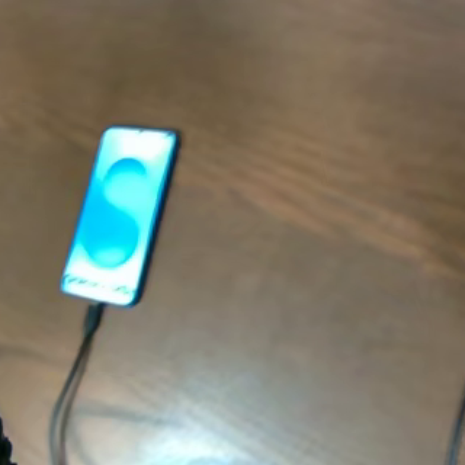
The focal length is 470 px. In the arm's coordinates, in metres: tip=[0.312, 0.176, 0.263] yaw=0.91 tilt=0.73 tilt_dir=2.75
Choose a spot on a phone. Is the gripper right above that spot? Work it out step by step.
Phone: at (135, 157)
Spot straight below the gripper: (311, 403)
Error right in the picture ≈ -0.144 m
Error up in the picture ≈ 0.210 m
Picture right, in the arm's axes = (cos(yaw), sin(yaw)) = (cos(0.91), sin(0.91)) = (0.614, 0.790)
Picture up, in the arm's axes = (-sin(yaw), cos(yaw)) = (-0.790, 0.614)
Move = error right * picture right + error up * picture up = -0.144 * (0.614, 0.790) + 0.210 * (-0.790, 0.614) = (-0.254, 0.015) m
New position = tip + move = (0.312, 0.176) + (-0.254, 0.015) = (0.058, 0.191) m
Length of the move = sqrt((-0.254)^2 + 0.015^2) = 0.254 m
Lined up (within 0.02 m)? 0.254 >= 0.02, so no
